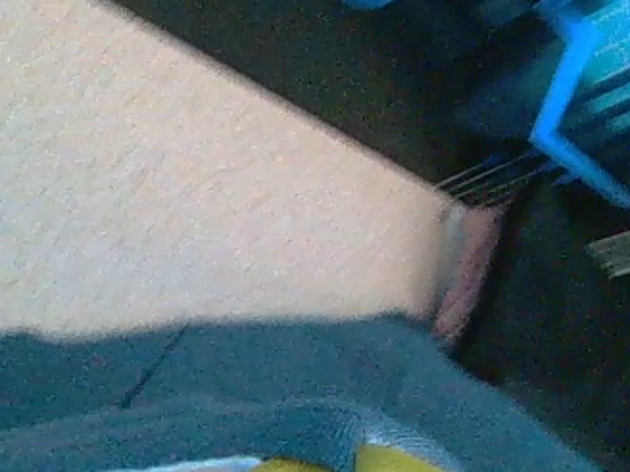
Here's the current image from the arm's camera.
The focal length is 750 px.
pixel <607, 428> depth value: 73.0 cm.
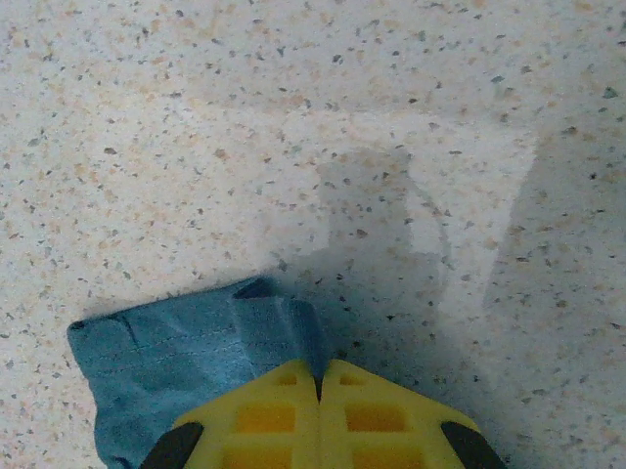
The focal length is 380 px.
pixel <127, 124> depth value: 12.8 cm.
